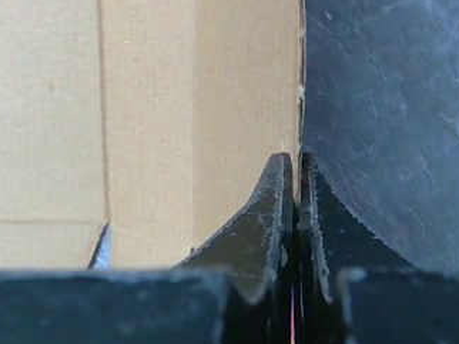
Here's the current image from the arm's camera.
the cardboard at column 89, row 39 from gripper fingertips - 0.14 m
